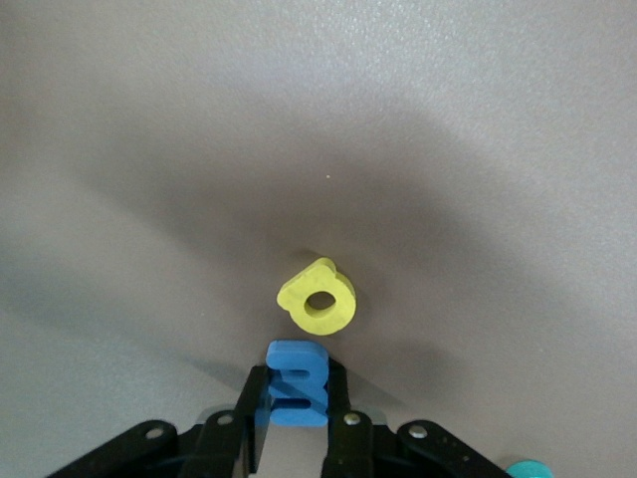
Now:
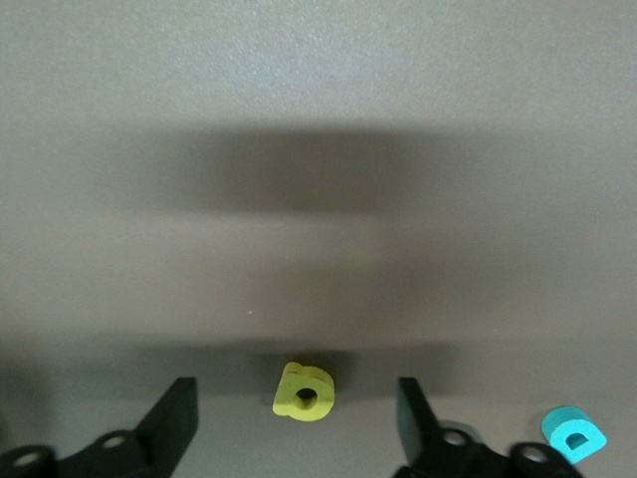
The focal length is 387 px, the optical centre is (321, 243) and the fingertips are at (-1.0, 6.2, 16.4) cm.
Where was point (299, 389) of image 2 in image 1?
[322, 290]
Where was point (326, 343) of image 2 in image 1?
[373, 256]
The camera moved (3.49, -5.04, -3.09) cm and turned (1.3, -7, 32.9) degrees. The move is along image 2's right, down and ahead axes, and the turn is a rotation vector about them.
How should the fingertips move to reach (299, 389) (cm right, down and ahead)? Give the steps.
Match in image 1: (322, 290)
Lens distortion: small
Corrected for the turn = (322, 290) rotated by (-1.3, 7, -32.9) degrees = (395, 278)
Shift in y = 278 - 389 = -111 px
Pixels from centre = 278 - 243 = 35 px
Depth = (focal length × move down - pixels from centre × move ahead) / shift = (387 × (-5.04) - 35 × (-3.09)) / (-111) = (-1950.48 - (-108.15)) / (-111) = -1842.33 / (-111) = 16.6 cm
Right of the camera = (x - centre x) × depth / focal length = (299 - 321) × 16.6 / 387 = -0.9 cm
Down from the camera = (y - centre y) × depth / focal length = (389 - 243) × 16.6 / 387 = 6.3 cm
From the fingertips = (right, down, depth) - fingertips = (-0.9, 6.3, 16.6) - (-1.0, 6.2, 16.4) = (0.1, 0.1, 0.2) cm
Between the fingers? yes
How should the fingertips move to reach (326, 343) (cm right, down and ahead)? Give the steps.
Match in image 1: (373, 256)
Lens distortion: small
Corrected for the turn = (373, 256) rotated by (-1.3, 7, -32.9) degrees = (421, 220)
Shift in y = 220 - 343 = -123 px
Pixels from centre = 220 - 243 = -23 px
Depth = (focal length × move down - pixels from centre × move ahead) / shift = (387 × (-5.04) - (-23) × (-3.09)) / (-123) = (-1950.48 - 71.07) / (-123) = -2021.55 / (-123) = 16.4 cm
Right of the camera = (x - centre x) × depth / focal length = (326 - 321) × 16.4 / 387 = 0.2 cm
Down from the camera = (y - centre y) × depth / focal length = (343 - 243) × 16.4 / 387 = 4.2 cm
From the fingertips = (right, down, depth) - fingertips = (0.2, 4.2, 16.4) - (-1.0, 6.2, 16.4) = (1.2, -2.0, 0.0) cm
Between the fingers? no
